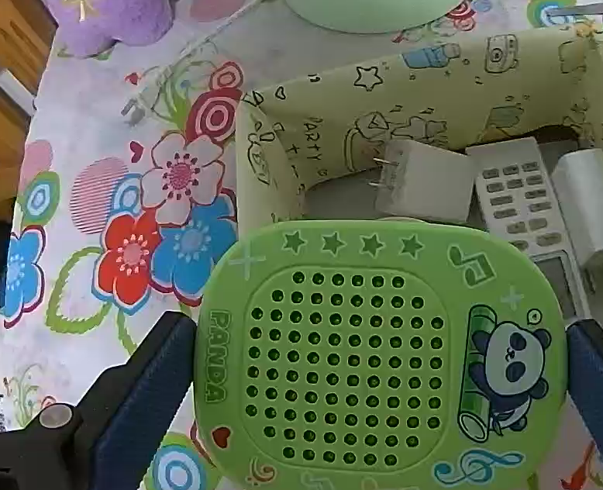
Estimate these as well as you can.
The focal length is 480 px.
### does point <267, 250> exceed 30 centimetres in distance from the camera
no

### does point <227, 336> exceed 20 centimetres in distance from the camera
no

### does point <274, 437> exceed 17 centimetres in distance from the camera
no

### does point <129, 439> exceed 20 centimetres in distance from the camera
no

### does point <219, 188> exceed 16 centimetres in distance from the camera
yes

